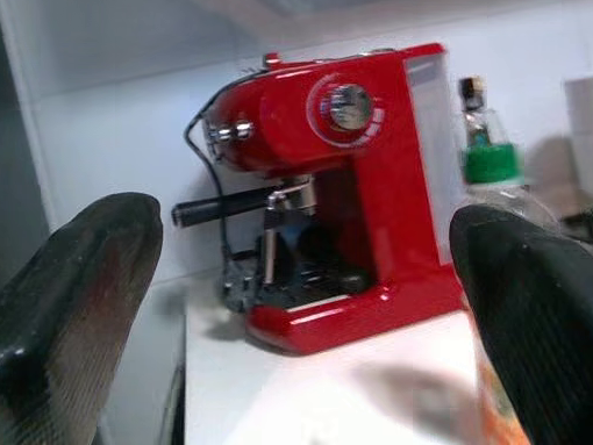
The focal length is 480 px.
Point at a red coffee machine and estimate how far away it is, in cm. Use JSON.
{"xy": [348, 264], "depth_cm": 51.5}
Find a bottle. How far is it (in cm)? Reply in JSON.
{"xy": [494, 182], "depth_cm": 24.8}
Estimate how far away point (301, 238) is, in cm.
55.7
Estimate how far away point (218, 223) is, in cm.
62.7
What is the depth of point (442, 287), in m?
0.473
